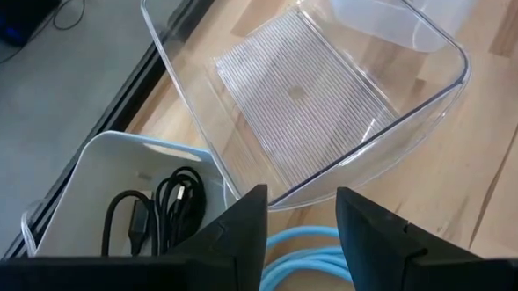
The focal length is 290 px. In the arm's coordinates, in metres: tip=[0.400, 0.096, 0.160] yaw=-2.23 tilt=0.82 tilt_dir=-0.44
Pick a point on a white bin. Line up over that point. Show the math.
White bin: at (126, 162)
Where the gripper would land: (329, 244)
Offset right in the picture: about -0.178 m
Offset up in the picture: about 0.072 m
Picture right, in the arm's axes = (cos(yaw), sin(yaw)) = (cos(-2.23), sin(-2.23)) = (-0.612, -0.790)
Picture up, in the arm's axes = (-sin(yaw), cos(yaw)) = (0.790, -0.612)
Move = offset right * picture right + offset up * picture up = -0.178 * (-0.612, -0.790) + 0.072 * (0.790, -0.612) = (0.166, 0.097) m
Target = tip + move = (0.400, 0.096) + (0.166, 0.097) = (0.566, 0.193) m
Length of the move = sqrt(0.166^2 + 0.097^2) = 0.192 m
Lined up to begin with (within 0.02 m)? 0.192 >= 0.02, so no
